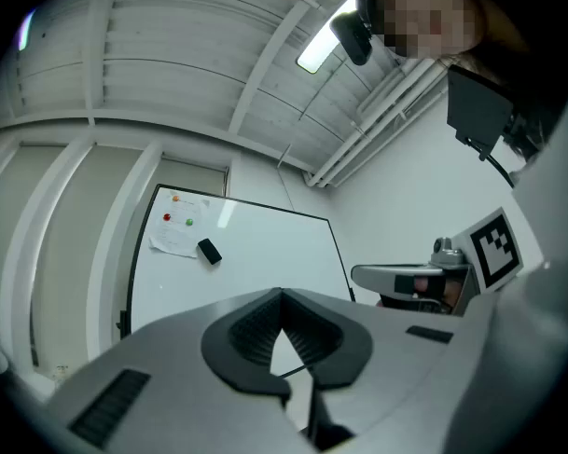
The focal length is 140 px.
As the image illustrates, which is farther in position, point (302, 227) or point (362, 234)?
point (362, 234)

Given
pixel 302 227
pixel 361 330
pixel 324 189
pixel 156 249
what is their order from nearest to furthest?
pixel 361 330 → pixel 156 249 → pixel 302 227 → pixel 324 189

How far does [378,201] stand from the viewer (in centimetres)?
153.8

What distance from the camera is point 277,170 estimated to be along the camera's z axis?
176.7 centimetres

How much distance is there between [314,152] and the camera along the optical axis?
185.6 cm

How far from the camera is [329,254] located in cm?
99.1

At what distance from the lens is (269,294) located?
0.316 ft

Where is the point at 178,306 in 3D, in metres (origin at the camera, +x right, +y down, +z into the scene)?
(-0.378, 0.290, 0.399)

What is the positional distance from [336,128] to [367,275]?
2060 millimetres

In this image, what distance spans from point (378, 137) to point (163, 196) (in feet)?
7.641

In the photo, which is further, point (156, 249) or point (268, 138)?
point (268, 138)

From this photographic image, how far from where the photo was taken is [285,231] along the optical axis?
859mm

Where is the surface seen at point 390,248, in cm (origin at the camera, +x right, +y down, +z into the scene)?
(117.5, 24.3, 134.1)

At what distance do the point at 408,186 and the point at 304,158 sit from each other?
1.394 meters

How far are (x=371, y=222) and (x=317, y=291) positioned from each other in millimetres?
1269

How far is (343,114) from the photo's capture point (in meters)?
1.388

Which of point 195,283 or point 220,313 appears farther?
point 195,283

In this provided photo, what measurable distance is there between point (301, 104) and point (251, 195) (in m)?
1.181

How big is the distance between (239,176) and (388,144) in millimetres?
1932

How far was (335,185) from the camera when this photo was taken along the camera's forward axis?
6.725ft

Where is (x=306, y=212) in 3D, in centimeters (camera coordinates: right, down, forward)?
(26.9, -18.0, 167.1)

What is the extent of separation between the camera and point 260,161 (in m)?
1.656

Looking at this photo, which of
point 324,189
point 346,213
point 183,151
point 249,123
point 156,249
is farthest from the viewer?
point 324,189
